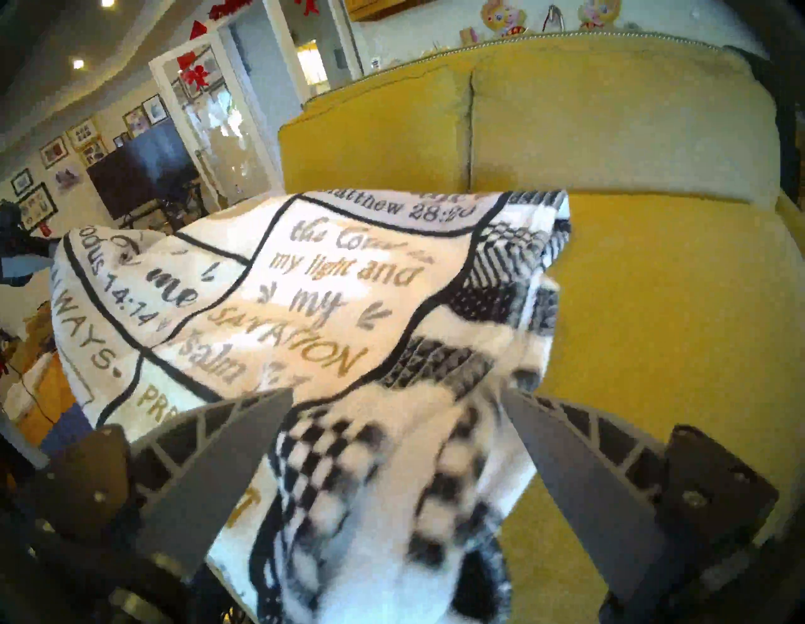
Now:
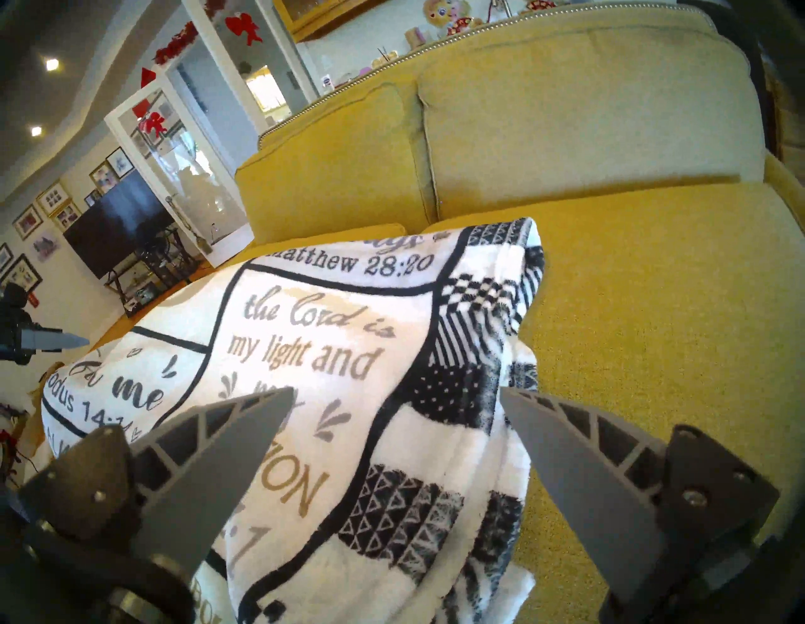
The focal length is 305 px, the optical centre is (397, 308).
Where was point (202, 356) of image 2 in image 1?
[242, 268]
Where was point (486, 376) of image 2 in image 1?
[517, 290]
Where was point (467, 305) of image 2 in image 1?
[504, 242]
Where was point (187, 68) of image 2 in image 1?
[239, 28]
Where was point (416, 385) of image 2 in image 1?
[452, 297]
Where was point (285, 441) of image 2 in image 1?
[326, 332]
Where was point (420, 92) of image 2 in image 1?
[473, 80]
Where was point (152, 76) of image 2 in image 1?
[203, 30]
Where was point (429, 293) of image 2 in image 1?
[469, 234]
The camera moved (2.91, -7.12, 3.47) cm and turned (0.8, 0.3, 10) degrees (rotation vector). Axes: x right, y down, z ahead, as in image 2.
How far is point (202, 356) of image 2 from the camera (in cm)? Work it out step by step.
Match in image 1: (242, 268)
Lens distortion: too large to triangulate
Estimated depth ≈ 35.6 cm
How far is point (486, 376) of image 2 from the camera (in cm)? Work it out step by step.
Match in image 1: (517, 290)
Lens distortion: small
Corrected for the turn = (517, 290) rotated by (-0.8, -0.3, -10) degrees = (510, 274)
Parallax in y = 274 - 376 = -102 px
Pixels from centre = 274 - 308 = -34 px
Depth = (focal length · move down - pixels from centre · move ahead) / parallax = (305 · (-7.12) - (-34) · 3.47) / (-102) = (-2171.6 - (-117.98)) / (-102) = -2053.62 / (-102) = 20.1 cm
